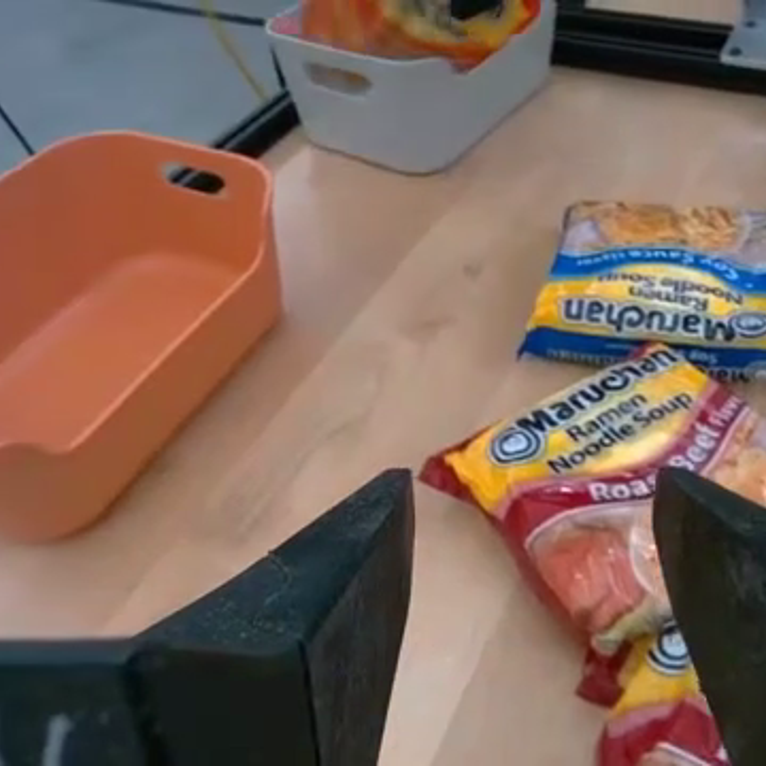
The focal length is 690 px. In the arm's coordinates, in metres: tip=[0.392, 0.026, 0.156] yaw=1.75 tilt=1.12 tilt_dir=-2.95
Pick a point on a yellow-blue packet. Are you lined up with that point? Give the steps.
Yellow-blue packet: at (671, 288)
Where the gripper would land if lowered straight down: below the image
Error right in the image ≈ 0.082 m
Error up in the image ≈ 0.203 m
Image right, in the arm's axes = (cos(yaw), sin(yaw)) = (cos(1.75), sin(1.75)) = (-0.178, 0.984)
Image up, in the arm's axes = (-sin(yaw), cos(yaw)) = (-0.984, -0.178)
Move = error right × image right + error up × image up = 0.082 × (-0.178, 0.984) + 0.203 × (-0.984, -0.178) = (-0.214, 0.045) m
Target = tip + move = (0.392, 0.026) + (-0.214, 0.045) = (0.178, 0.071) m
Length of the move = √((-0.214)² + 0.045²) = 0.219 m
Lined up (within 0.02 m)? 0.219 ≥ 0.02, so no
